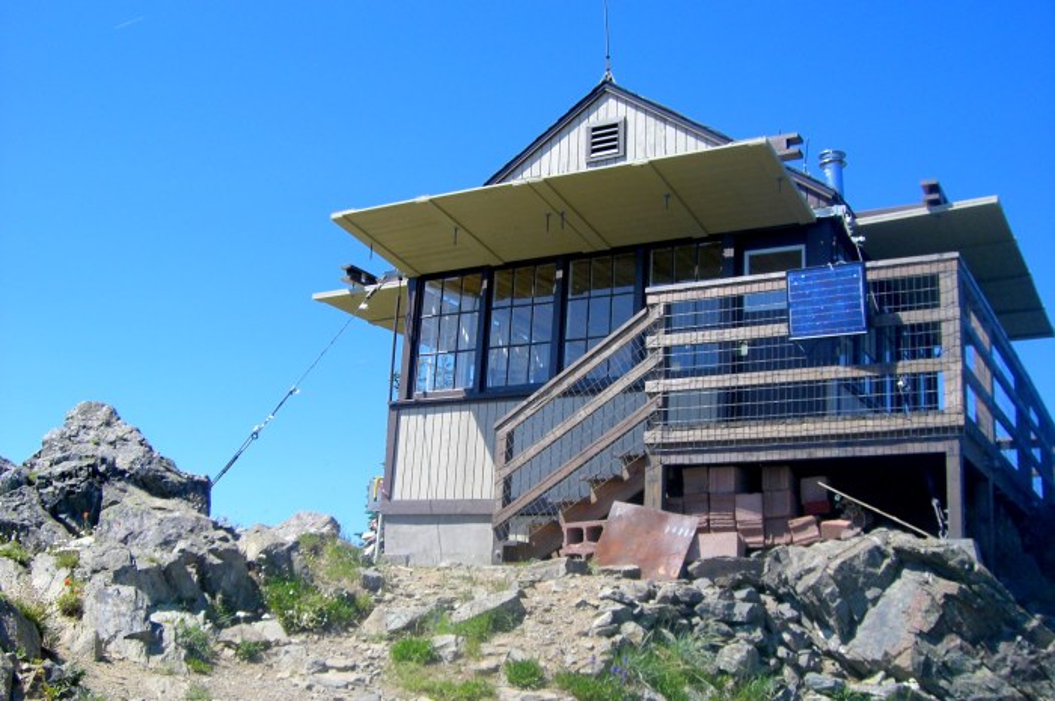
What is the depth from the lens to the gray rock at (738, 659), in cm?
977.3
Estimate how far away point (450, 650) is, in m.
9.77
